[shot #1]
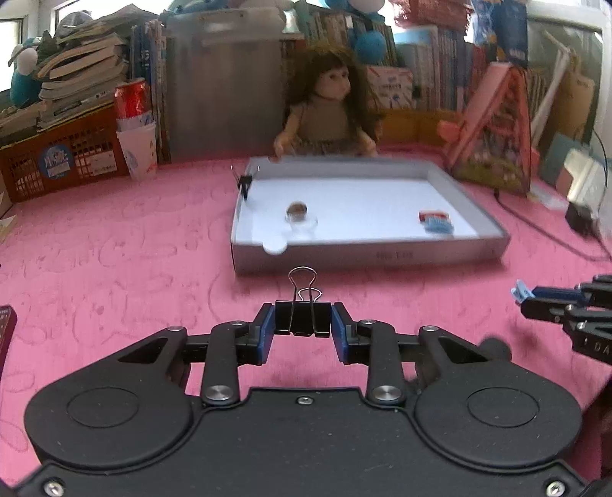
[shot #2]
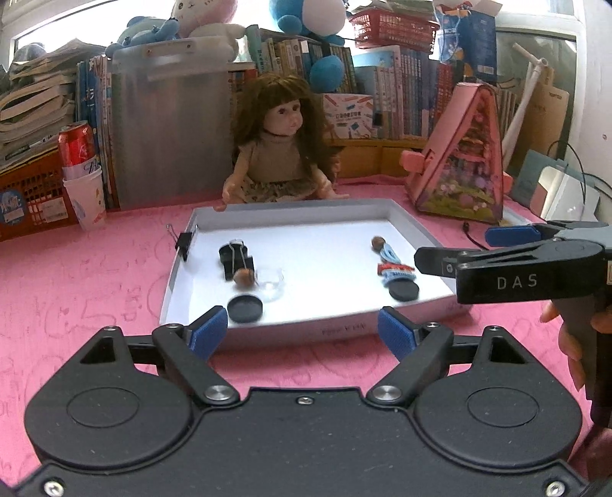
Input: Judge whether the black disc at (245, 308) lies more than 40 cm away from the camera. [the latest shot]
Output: No.
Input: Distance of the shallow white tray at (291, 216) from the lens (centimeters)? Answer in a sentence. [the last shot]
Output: That's 41.5 cm.
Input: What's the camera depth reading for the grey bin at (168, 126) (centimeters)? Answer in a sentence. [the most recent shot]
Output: It's 44.8 cm away.
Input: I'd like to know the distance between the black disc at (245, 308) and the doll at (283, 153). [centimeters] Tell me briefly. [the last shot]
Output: Just about 28.9 cm.
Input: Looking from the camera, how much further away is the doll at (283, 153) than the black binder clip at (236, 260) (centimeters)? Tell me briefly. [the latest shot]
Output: Estimated 15.3 cm.
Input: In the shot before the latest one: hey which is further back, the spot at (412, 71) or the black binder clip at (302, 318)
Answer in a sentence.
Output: It's the spot at (412, 71).
